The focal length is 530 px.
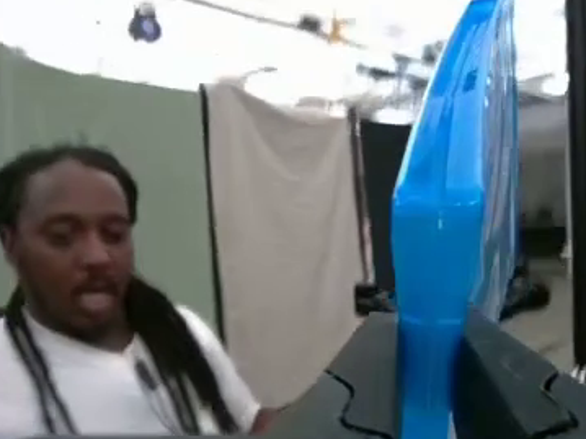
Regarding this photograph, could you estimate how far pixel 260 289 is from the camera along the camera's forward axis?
229.8cm

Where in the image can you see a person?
[77,350]

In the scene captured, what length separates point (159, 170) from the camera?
2.26m

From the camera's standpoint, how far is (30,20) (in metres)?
2.96

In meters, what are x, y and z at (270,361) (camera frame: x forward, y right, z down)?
(2.309, -0.093, 0.615)

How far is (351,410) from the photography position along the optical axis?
2.46 inches

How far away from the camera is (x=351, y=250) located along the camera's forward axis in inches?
93.69

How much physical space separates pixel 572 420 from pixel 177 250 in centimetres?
224.3

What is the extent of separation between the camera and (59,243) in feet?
2.15

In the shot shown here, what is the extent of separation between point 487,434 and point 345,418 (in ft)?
0.09

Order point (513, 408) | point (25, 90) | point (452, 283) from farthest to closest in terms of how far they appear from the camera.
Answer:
1. point (25, 90)
2. point (452, 283)
3. point (513, 408)

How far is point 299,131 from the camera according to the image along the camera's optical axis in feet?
7.63

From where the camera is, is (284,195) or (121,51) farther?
(121,51)

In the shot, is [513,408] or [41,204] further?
[41,204]

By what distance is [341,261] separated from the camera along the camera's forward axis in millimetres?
2372

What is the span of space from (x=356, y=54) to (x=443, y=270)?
3.82m

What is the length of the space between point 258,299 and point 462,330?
223.9 cm

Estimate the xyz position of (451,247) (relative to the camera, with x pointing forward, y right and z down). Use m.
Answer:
(0.084, 0.026, 0.005)
